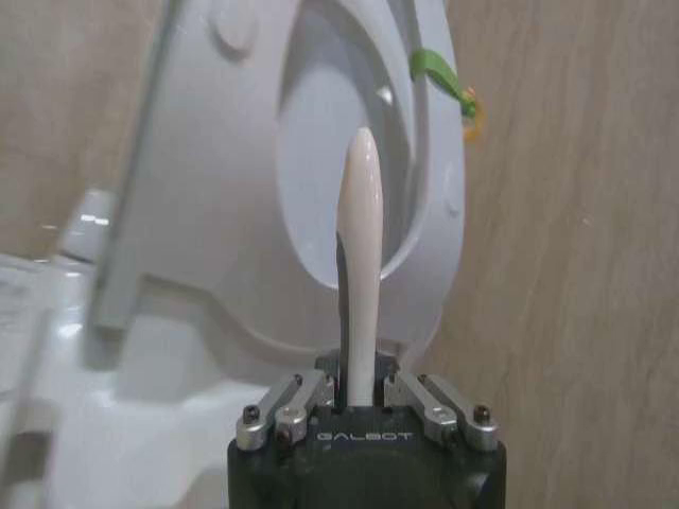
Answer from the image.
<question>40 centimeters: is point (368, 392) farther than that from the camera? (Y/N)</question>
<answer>N</answer>
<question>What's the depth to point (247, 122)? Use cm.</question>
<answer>28.7 centimeters</answer>
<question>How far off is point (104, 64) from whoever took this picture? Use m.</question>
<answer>0.558 meters</answer>
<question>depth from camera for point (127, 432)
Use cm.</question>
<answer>27.4 centimeters</answer>
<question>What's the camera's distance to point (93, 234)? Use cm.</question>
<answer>40.0 centimeters</answer>
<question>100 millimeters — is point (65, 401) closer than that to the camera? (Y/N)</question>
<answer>N</answer>
